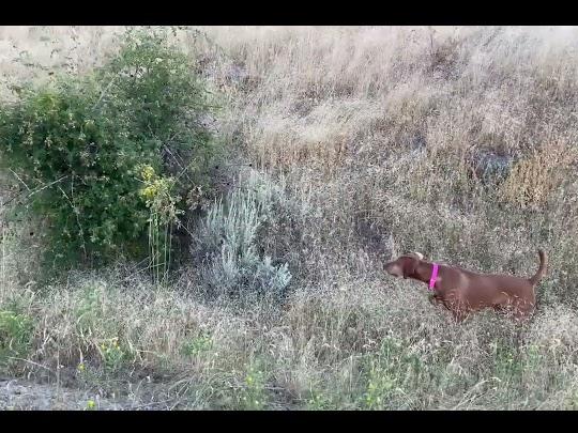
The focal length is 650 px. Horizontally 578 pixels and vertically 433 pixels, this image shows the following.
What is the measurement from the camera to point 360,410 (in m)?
3.86

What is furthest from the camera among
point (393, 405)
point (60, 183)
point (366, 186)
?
point (366, 186)

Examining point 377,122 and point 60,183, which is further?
point 377,122

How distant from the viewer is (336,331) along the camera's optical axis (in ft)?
14.9

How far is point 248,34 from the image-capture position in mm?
8667

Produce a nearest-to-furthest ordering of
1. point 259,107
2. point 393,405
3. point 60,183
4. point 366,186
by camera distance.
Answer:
1. point 393,405
2. point 60,183
3. point 366,186
4. point 259,107

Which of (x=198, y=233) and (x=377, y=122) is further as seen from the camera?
(x=377, y=122)

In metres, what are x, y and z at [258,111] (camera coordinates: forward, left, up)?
(7.19, 0.34, 1.15)

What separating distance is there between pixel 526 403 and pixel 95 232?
3.18 m

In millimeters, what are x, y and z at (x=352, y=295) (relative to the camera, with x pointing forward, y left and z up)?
(4808, -467, -581)

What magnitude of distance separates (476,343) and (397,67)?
4431mm

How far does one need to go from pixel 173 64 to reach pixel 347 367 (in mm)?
2924

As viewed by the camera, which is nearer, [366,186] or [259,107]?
[366,186]

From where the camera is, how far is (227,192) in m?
5.75

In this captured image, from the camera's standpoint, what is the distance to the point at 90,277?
16.1 feet

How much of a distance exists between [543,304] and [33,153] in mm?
3989

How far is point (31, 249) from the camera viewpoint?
515 cm

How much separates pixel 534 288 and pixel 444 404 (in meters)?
1.40

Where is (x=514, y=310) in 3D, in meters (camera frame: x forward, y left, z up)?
(4.60, -1.57, -0.66)

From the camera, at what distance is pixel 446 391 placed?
4.09m

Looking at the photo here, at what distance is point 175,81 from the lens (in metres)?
5.47

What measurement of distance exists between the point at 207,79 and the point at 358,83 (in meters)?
1.78

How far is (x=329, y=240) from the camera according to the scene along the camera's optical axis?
5564mm
